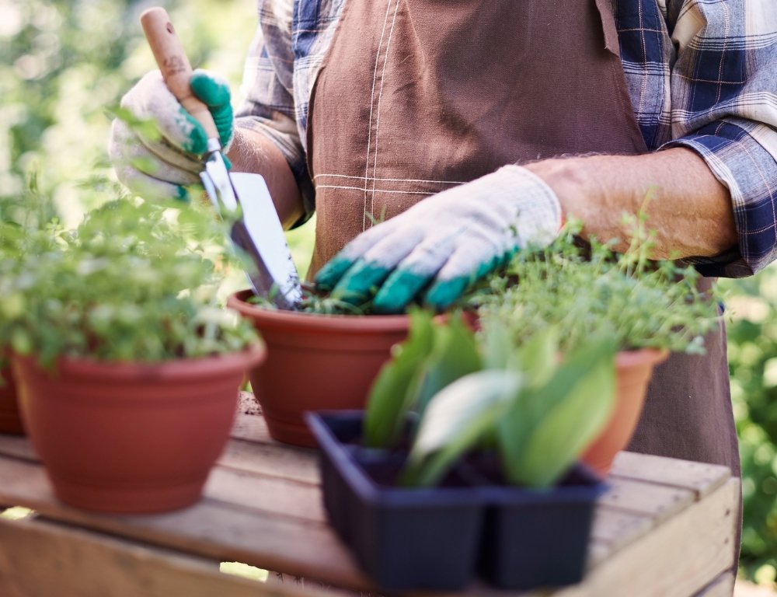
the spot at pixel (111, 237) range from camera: 1.027 meters
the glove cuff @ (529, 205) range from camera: 1.228 meters
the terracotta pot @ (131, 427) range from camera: 0.956 meters
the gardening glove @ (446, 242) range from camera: 1.157 meters
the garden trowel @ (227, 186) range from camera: 1.255 meters
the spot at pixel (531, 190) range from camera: 1.238 meters
